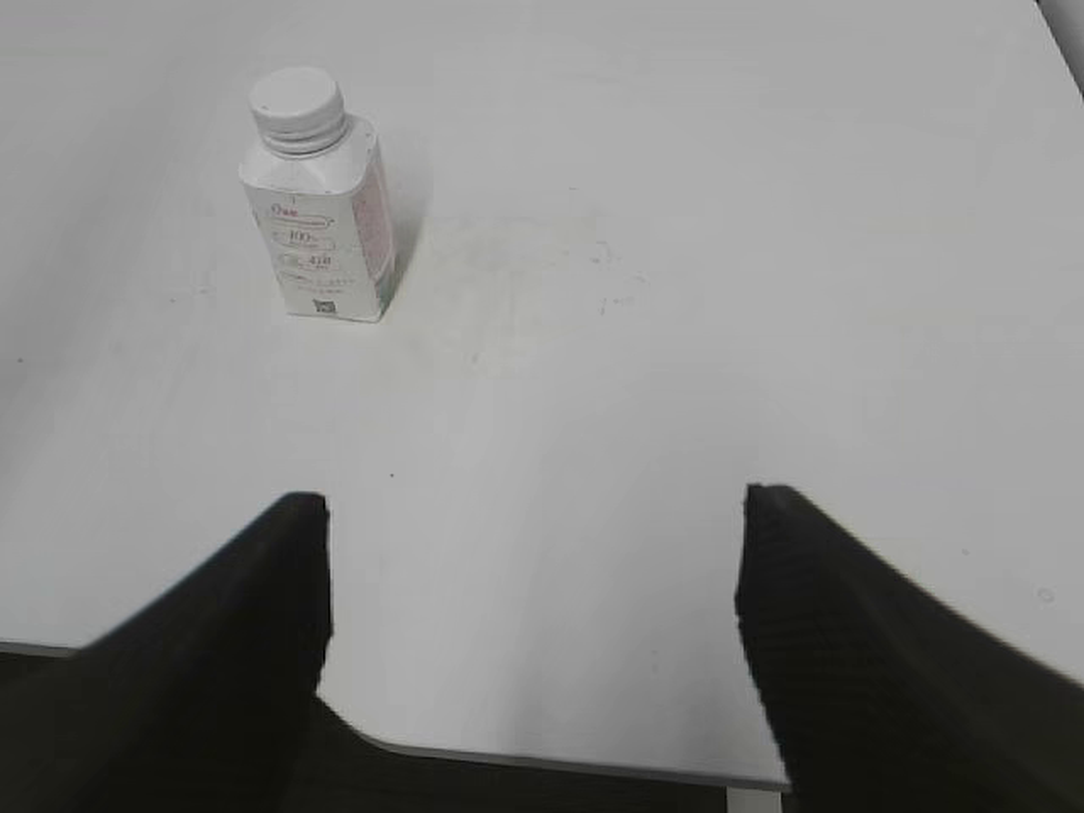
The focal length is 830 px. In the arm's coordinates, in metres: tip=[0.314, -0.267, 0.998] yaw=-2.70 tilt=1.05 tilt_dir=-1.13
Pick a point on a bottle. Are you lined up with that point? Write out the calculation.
Bottle: pixel (314, 182)
Spot straight below the gripper: (535, 811)
Gap right in the picture ~ -0.096 m
Gap up in the picture ~ 0.240 m
Picture right, in the arm's axes = (cos(yaw), sin(yaw)) = (cos(-2.70), sin(-2.70)) = (-0.904, -0.427)
Picture up, in the arm's axes = (-sin(yaw), cos(yaw)) = (0.427, -0.904)
Move = gap right * picture right + gap up * picture up = -0.096 * (-0.904, -0.427) + 0.240 * (0.427, -0.904) = (0.189, -0.176) m
New position = tip + move = (0.314, -0.267) + (0.189, -0.176) = (0.503, -0.443) m
Length of the move = sqrt(0.189**2 + (-0.176)**2) = 0.258 m
Lined up (within 0.02 m)? 0.258 >= 0.02, so no
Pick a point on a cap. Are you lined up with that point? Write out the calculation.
Cap: pixel (295, 102)
Spot straight below the gripper: (535, 811)
Gap right in the picture ~ -0.099 m
Gap up in the picture ~ 0.256 m
Picture right, in the arm's axes = (cos(yaw), sin(yaw)) = (cos(-2.70), sin(-2.70)) = (-0.904, -0.427)
Picture up, in the arm's axes = (-sin(yaw), cos(yaw)) = (0.427, -0.904)
Move = gap right * picture right + gap up * picture up = -0.099 * (-0.904, -0.427) + 0.256 * (0.427, -0.904) = (0.199, -0.189) m
New position = tip + move = (0.314, -0.267) + (0.199, -0.189) = (0.513, -0.456) m
Length of the move = sqrt(0.199**2 + (-0.189)**2) = 0.274 m
Lined up (within 0.02 m)? 0.274 >= 0.02, so no
